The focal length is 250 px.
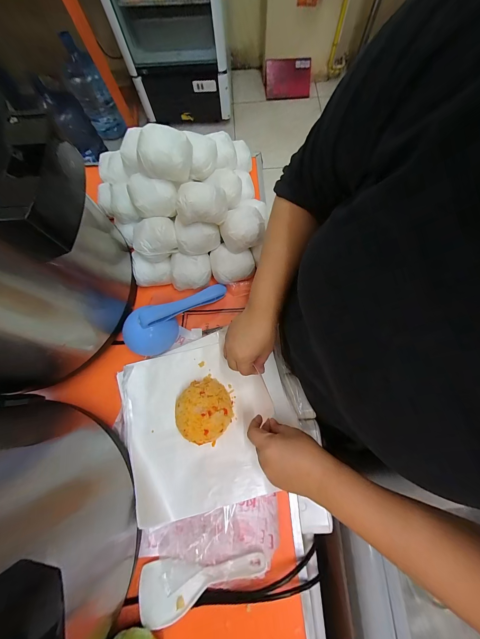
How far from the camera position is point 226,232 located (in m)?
0.44

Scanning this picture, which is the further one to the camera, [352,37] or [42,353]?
[352,37]

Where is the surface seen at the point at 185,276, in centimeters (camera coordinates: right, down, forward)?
(-10.3, -8.3, 47.2)

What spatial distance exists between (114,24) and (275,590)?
1935 mm

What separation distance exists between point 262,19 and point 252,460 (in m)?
2.64

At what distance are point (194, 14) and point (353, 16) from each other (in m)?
0.91

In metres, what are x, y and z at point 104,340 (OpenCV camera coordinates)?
(-0.243, 0.035, 0.455)

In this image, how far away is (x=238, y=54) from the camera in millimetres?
1621

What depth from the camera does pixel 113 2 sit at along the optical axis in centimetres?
98.5

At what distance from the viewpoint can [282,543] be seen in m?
0.40

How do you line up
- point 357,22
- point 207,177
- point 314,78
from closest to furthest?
point 207,177, point 357,22, point 314,78

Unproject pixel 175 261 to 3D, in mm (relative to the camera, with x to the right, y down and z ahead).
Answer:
(-122, -112, 469)

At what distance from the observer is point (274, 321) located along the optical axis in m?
0.37

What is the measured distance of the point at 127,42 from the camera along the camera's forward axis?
1117 mm

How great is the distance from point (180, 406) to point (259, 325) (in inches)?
7.27

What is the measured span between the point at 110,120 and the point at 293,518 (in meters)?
1.99

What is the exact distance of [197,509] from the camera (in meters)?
0.39

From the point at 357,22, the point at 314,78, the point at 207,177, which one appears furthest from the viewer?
the point at 314,78

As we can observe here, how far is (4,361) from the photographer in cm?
34.3

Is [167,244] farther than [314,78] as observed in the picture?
No

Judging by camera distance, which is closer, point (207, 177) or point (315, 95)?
point (207, 177)

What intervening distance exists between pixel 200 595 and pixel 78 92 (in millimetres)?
1940

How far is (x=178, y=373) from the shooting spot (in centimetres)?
46.5
